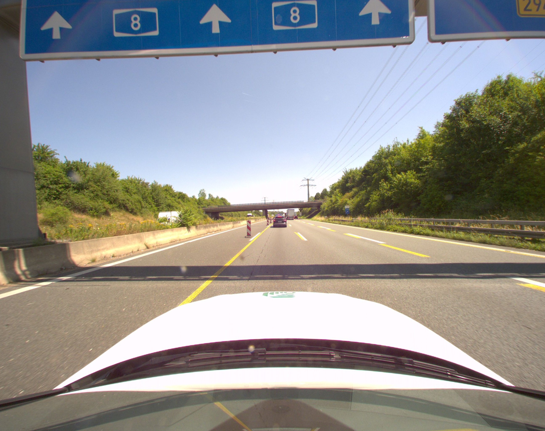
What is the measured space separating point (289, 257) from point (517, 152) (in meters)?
18.9

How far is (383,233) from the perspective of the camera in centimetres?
1640

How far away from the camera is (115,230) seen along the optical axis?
8.90 meters

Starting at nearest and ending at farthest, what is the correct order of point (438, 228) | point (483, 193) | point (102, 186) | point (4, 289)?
point (4, 289) < point (438, 228) < point (483, 193) < point (102, 186)

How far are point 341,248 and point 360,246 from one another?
1.29 metres

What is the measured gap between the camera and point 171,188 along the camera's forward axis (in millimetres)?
74693

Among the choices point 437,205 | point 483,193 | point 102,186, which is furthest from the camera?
point 102,186

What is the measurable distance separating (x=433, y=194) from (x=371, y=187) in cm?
2099

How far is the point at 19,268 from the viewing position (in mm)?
5151

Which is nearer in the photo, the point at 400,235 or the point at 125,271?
the point at 125,271

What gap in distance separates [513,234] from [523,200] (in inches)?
265

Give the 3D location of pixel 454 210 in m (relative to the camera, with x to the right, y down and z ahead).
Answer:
(15.32, -0.33, 17.51)

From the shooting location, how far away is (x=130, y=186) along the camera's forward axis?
51.6 m

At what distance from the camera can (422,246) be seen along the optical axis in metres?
9.43

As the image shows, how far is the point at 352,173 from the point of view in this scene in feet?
190

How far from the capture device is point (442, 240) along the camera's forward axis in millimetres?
11678

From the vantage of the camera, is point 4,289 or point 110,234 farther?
point 110,234

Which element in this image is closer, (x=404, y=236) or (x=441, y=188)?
(x=404, y=236)

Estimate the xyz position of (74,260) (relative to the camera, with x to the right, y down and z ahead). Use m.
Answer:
(-6.42, 1.45, 6.50)

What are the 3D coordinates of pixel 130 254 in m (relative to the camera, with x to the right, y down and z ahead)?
(-6.07, 1.66, 8.48)

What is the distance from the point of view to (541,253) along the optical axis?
25.0 ft

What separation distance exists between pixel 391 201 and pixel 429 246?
2146 cm

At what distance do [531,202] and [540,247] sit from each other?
23.5 ft
